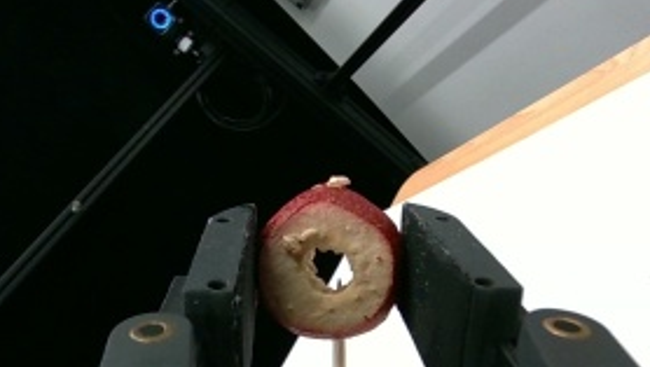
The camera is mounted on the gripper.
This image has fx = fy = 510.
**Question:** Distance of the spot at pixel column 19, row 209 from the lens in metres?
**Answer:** 1.17

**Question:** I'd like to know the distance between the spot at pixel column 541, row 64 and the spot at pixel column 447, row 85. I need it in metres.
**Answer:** 0.30

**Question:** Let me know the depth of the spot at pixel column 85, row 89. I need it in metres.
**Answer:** 1.35

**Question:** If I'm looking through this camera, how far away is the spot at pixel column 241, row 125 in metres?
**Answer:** 1.59

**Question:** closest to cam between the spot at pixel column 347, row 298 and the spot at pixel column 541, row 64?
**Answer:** spot at pixel column 347, row 298

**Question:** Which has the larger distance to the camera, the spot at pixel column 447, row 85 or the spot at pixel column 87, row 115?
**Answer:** spot at pixel column 447, row 85

